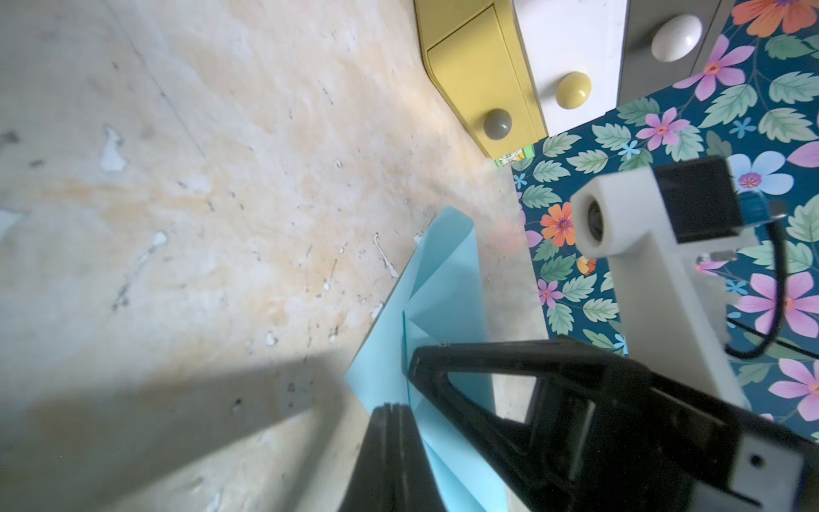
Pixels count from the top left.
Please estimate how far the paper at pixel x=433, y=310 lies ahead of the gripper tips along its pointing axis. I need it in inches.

approximately 2.2 inches

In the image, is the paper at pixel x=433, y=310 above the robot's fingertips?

yes

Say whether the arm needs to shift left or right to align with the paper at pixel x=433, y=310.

right

